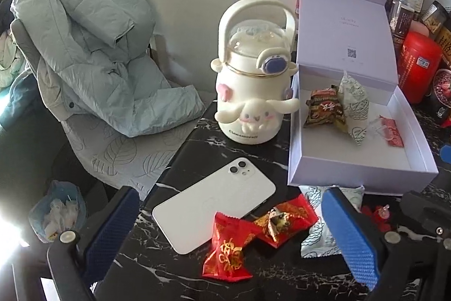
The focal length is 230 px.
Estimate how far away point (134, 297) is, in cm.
17.8
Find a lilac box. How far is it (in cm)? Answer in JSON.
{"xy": [352, 170], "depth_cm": 25.3}
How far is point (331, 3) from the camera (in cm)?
44.8
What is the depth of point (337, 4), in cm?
44.6
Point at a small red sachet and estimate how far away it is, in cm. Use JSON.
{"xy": [392, 131], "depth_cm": 35.7}
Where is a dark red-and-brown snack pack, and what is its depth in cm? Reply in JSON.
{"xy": [324, 107], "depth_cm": 33.7}
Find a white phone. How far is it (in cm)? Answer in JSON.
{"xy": [214, 205], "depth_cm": 26.4}
